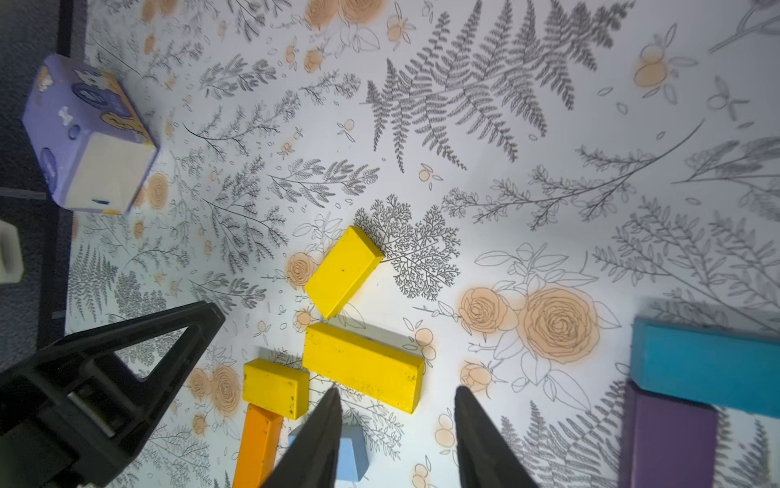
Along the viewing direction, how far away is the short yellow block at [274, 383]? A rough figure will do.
22 centimetres
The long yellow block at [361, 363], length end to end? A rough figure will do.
9 centimetres
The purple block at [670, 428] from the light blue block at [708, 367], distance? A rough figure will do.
3 centimetres
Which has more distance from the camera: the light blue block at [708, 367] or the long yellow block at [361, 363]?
the long yellow block
